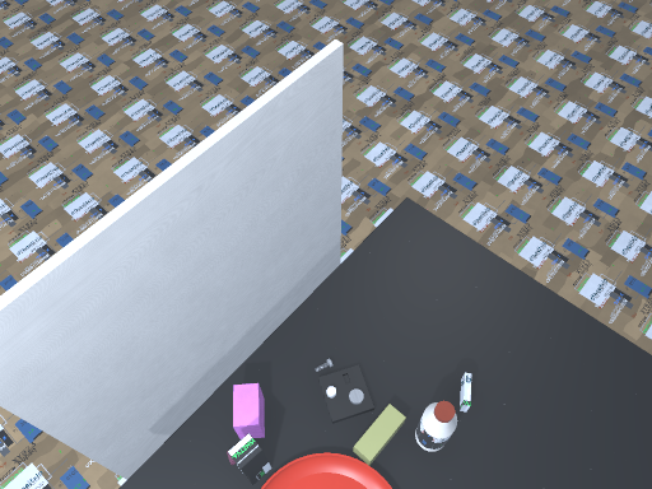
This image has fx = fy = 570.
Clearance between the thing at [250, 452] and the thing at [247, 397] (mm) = 26
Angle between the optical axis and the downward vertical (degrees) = 32
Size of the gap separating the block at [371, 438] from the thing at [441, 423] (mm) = 23
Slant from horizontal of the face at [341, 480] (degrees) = 2
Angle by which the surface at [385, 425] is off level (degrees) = 0
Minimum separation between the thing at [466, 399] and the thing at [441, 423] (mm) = 42
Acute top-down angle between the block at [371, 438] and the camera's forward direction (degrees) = 43
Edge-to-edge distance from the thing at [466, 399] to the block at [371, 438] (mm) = 102
